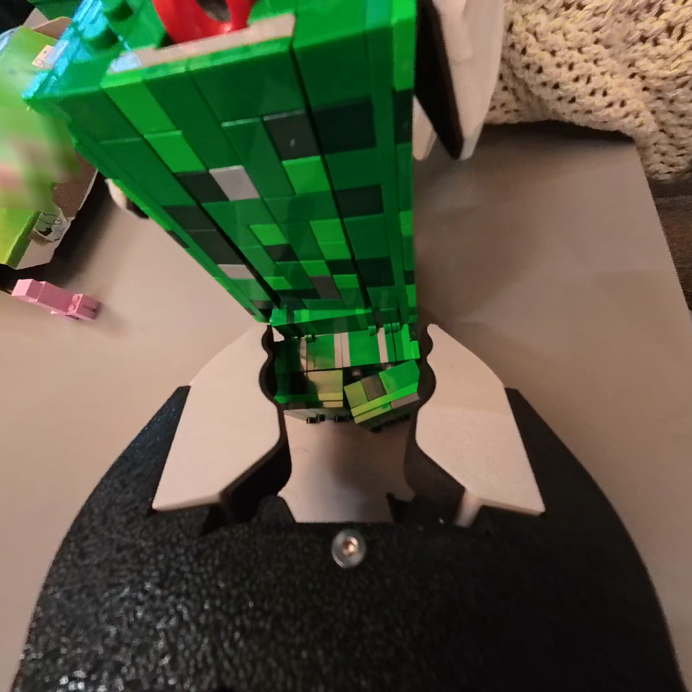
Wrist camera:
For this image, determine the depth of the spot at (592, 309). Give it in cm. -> 15.9
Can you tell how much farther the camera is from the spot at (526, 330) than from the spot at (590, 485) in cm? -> 9.9
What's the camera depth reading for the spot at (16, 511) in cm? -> 18.8
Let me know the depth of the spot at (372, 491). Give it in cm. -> 15.1
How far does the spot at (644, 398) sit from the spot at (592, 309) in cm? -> 5.0
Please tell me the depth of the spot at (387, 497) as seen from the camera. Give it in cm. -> 14.8
